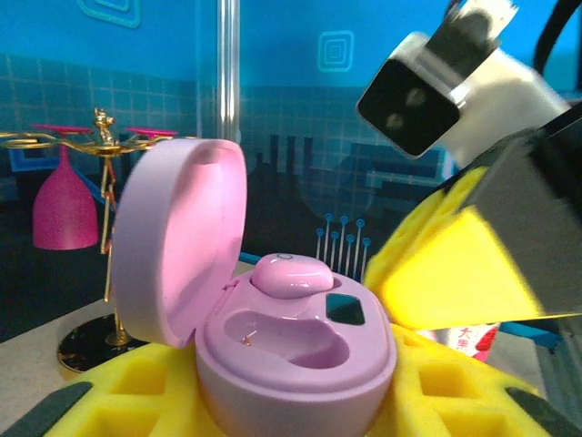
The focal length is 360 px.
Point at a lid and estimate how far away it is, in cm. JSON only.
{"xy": [183, 209], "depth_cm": 7.7}
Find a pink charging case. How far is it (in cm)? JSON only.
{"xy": [175, 243], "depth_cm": 7.4}
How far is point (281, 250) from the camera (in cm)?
87.7
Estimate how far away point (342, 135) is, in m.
0.742
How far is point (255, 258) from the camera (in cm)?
90.8
